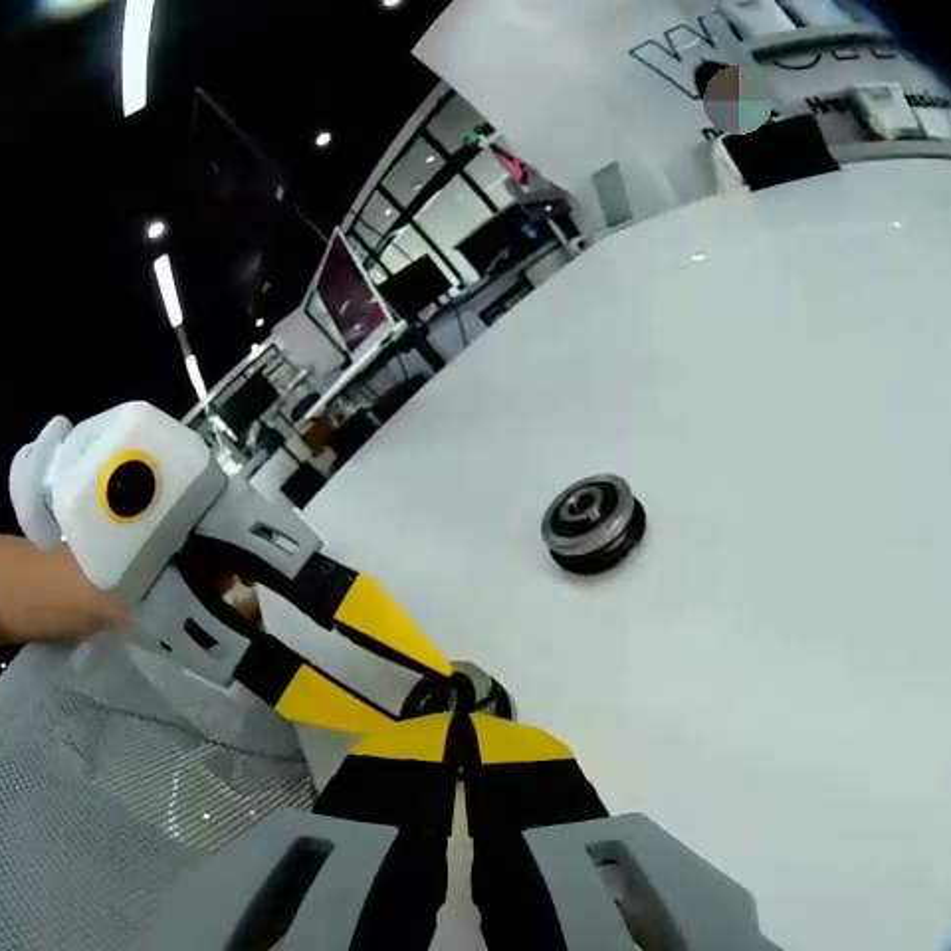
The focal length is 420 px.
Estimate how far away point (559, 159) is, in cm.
149.4
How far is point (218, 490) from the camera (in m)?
0.149
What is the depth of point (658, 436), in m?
0.195
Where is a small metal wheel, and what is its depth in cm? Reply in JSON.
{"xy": [597, 520], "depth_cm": 15.4}
